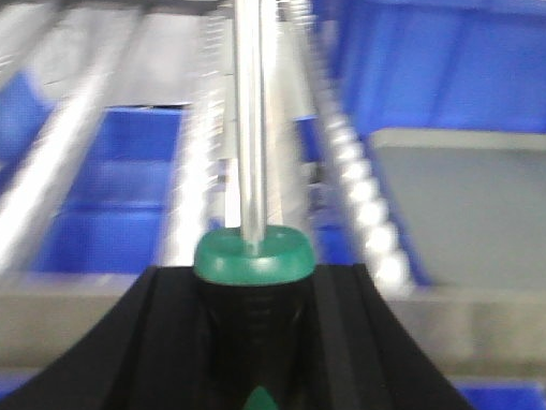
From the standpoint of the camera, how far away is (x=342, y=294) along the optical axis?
104 millimetres

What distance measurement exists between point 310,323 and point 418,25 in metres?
0.489

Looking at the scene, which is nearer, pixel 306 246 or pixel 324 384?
pixel 324 384

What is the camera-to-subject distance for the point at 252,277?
0.100 m

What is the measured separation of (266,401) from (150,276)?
33 millimetres

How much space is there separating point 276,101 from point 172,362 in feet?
1.821

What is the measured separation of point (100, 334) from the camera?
0.290 ft

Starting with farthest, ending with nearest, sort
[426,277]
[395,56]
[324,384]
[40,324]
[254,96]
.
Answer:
[395,56] → [426,277] → [40,324] → [254,96] → [324,384]

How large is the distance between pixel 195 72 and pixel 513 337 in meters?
0.508

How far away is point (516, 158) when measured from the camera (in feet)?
1.897

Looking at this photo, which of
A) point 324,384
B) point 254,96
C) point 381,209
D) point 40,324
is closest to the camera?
point 324,384

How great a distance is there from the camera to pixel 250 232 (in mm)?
109

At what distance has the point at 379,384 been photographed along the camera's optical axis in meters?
0.081

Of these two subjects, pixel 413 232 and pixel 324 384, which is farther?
pixel 413 232

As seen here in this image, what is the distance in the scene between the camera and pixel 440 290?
0.406 meters

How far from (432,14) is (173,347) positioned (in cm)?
50.9

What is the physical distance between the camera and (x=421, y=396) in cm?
7.8

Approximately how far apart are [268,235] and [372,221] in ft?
1.187

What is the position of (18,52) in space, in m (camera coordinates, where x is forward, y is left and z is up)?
(0.724, 0.357, 0.215)

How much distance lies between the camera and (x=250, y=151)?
0.105m

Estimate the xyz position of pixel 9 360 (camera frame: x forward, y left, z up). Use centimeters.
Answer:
(36.0, 17.7, -10.4)

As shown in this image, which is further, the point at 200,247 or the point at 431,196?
the point at 431,196

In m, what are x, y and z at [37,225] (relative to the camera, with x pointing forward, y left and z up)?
(0.447, 0.200, -0.018)
